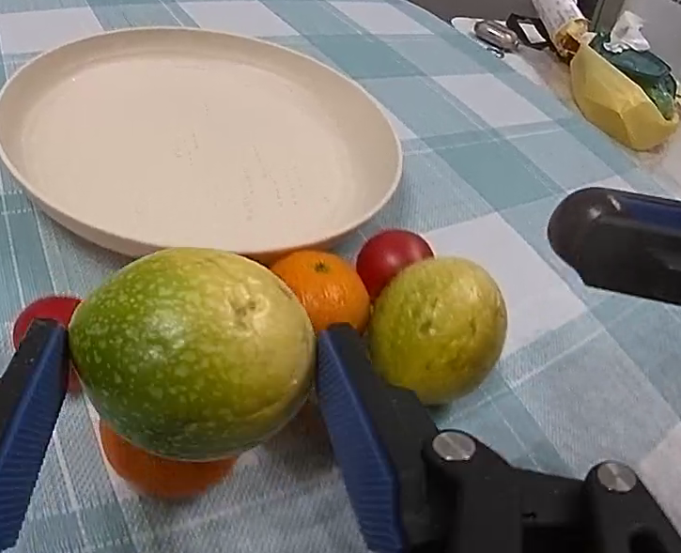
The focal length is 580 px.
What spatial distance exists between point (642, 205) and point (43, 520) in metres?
0.191

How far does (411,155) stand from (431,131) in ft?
0.123

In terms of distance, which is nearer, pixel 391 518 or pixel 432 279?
pixel 391 518

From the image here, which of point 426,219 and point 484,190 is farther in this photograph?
point 484,190

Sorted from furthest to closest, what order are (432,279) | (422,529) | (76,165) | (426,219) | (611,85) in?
(611,85), (426,219), (76,165), (432,279), (422,529)

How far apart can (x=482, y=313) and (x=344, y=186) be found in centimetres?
12.4

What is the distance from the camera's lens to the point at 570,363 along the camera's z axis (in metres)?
0.244

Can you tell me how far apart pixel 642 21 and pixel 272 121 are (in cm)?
70.6

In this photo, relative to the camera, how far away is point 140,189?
0.243m

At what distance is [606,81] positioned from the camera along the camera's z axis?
644 millimetres

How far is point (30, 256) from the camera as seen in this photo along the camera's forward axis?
20.2 cm

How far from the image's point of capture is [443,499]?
0.270 ft

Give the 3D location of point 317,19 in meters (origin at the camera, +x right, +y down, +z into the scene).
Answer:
(-0.013, -0.217, 0.459)

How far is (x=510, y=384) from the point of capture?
0.745 ft

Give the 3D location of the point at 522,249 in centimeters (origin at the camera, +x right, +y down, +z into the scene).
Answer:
(9.7, -1.1, 29.4)

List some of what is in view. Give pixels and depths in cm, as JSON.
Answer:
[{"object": "green-yellow fruit", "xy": [193, 355], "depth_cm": 10.1}]

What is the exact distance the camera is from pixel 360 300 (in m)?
0.195

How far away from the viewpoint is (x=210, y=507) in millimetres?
160
